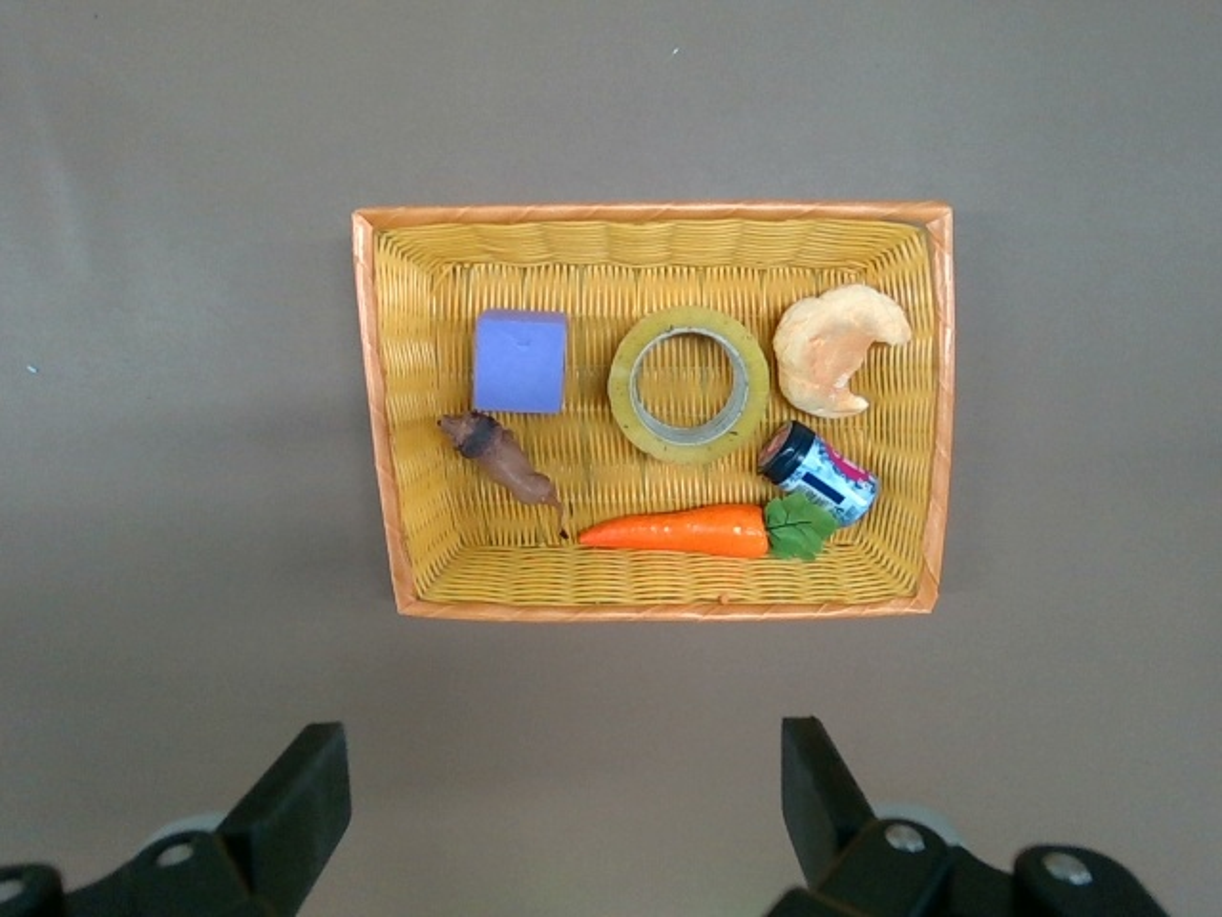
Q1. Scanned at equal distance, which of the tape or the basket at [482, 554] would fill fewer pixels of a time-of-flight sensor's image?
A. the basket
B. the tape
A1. B

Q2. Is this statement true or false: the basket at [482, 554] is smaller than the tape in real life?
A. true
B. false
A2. B

